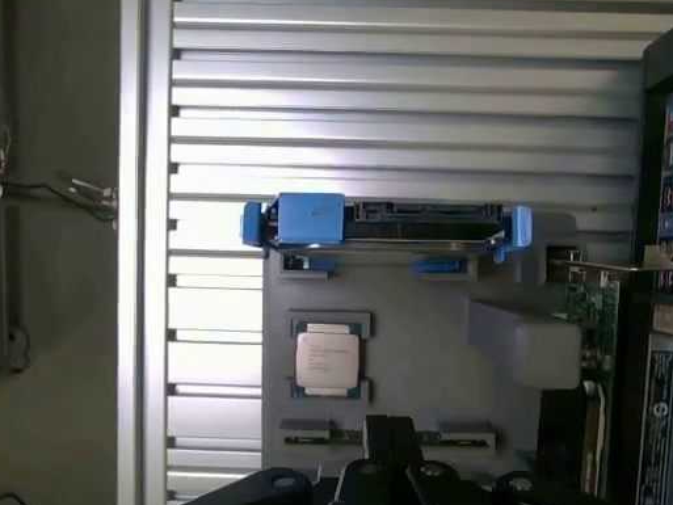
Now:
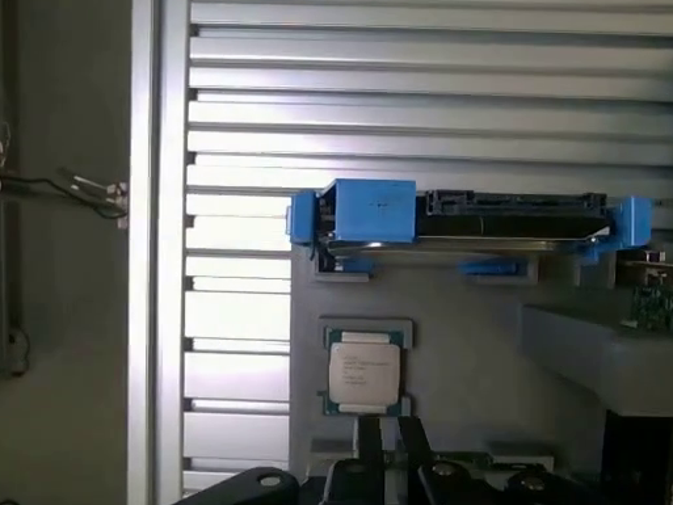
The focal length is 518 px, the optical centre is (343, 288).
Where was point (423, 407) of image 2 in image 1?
[380, 390]
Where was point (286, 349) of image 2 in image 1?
[259, 339]
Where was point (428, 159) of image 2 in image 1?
[385, 169]
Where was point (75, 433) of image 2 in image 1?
[73, 428]
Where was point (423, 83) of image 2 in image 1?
[380, 101]
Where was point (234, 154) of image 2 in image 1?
[212, 164]
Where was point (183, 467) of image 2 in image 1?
[167, 446]
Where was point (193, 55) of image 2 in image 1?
[175, 76]
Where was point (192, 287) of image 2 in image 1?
[175, 284]
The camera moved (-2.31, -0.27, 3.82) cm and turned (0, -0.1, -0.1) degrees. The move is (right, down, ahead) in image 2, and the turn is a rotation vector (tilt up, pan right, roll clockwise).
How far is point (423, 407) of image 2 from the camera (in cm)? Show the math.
Same point in image 1: (380, 390)
Lens distortion: small
With the camera's turn undone = (380, 390) rotated by (0, 0.1, 0.1) degrees = (381, 390)
Parallax in x = 381 - 423 = -42 px
Pixels from centre = 381 - 343 = 38 px
Depth = (focal length · move right - pixels from centre · move ahead) / parallax = (518 · (-2.31) - 38 · 3.82) / (-42) = (-1196.58 - 145.16) / (-42) = -1341.74 / (-42) = 31.9 cm
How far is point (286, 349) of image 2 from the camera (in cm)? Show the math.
Same point in image 1: (259, 339)
Lens distortion: small
With the camera's turn undone = (259, 339) rotated by (0, 0.1, 0.1) degrees = (260, 339)
Parallax in x = 260 - 286 = -26 px
Pixels from centre = 260 - 343 = -83 px
Depth = (focal length · move right - pixels from centre · move ahead) / parallax = (518 · (-2.31) - (-83) · 3.82) / (-26) = (-1196.58 - (-317.06)) / (-26) = -879.52 / (-26) = 33.8 cm
